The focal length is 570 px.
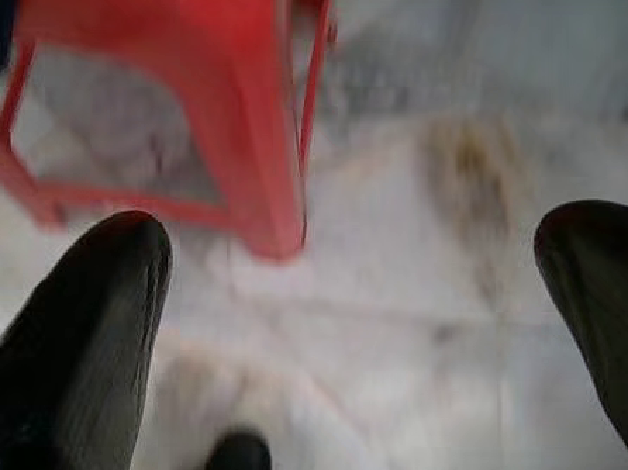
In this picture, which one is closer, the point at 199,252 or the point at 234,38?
the point at 234,38

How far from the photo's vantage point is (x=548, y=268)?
0.102 m

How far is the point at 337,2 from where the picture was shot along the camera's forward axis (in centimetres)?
78.1

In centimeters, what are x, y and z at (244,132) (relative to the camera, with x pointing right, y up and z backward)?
(-4.6, 6.7, -37.4)

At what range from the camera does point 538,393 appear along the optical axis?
2.158ft

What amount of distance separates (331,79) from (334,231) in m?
0.202

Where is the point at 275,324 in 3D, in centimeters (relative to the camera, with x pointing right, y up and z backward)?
(-4.6, -10.4, -66.1)

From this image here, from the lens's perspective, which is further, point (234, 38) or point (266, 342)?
point (266, 342)

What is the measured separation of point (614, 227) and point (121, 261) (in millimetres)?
70

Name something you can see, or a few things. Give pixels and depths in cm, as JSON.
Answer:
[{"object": "stool", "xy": [242, 76], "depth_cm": 30.6}]

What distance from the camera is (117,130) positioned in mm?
700

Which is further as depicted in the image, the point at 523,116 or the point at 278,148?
the point at 523,116

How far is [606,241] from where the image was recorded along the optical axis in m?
0.085

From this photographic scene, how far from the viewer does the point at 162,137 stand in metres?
0.702

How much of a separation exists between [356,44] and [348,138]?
0.138 m

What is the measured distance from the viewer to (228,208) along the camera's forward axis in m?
0.549

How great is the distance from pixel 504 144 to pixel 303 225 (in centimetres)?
30.2

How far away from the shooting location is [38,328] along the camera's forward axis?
0.204ft
